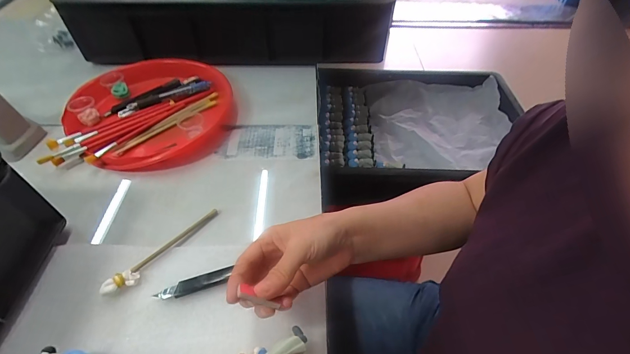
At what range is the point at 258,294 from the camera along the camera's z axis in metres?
0.256

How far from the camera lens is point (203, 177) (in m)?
0.446

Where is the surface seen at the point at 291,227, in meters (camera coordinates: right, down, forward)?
(-0.023, 0.049, 0.305)

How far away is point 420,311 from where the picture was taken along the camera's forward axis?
0.494 metres

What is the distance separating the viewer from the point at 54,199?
0.407 metres

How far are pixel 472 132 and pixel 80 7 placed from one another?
878 mm

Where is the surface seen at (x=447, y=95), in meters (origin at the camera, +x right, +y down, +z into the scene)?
(0.391, -0.242, 0.943)

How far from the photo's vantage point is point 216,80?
548mm

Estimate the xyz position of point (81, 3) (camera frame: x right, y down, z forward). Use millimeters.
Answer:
(-402, -299, 551)

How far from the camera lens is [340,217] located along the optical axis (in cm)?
30.6

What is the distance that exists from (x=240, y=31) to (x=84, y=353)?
0.566 m

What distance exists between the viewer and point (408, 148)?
79.1cm

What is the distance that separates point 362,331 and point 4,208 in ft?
1.569

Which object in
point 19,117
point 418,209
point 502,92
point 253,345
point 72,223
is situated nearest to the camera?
point 253,345

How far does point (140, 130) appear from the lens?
19.56 inches

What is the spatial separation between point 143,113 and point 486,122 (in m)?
0.798

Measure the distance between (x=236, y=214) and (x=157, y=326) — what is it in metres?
0.149

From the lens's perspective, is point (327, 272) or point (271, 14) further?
point (271, 14)

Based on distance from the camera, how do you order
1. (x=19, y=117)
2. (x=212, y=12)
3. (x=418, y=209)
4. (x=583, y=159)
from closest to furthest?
1. (x=583, y=159)
2. (x=418, y=209)
3. (x=19, y=117)
4. (x=212, y=12)

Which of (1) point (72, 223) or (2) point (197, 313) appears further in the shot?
(1) point (72, 223)

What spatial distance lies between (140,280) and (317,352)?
0.200m

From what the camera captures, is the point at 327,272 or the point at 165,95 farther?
the point at 165,95

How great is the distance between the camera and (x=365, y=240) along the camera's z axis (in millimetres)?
313
